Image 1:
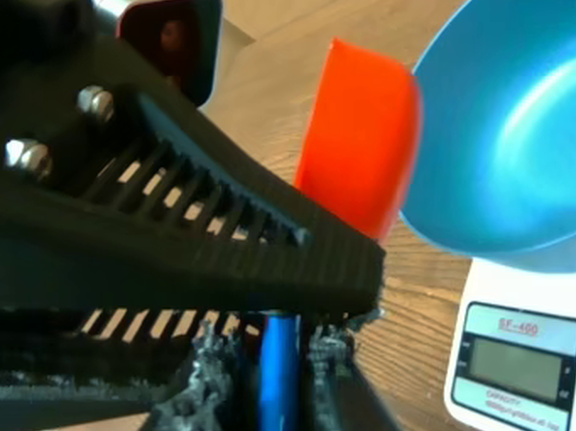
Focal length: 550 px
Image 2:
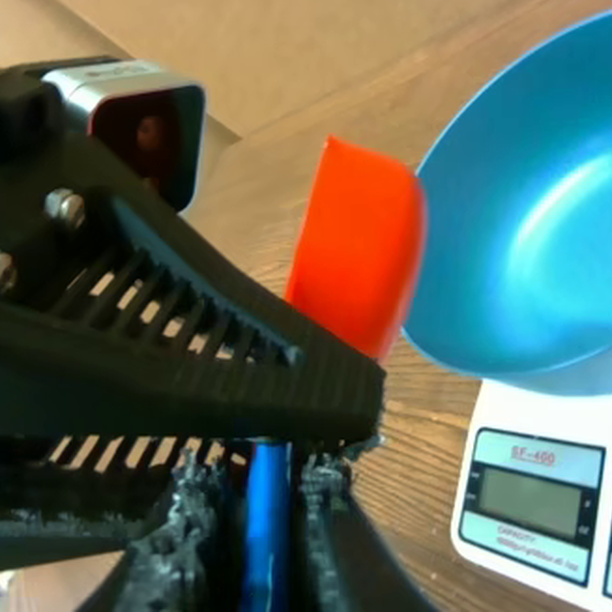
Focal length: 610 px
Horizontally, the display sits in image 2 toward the right.
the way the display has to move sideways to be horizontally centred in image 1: left.
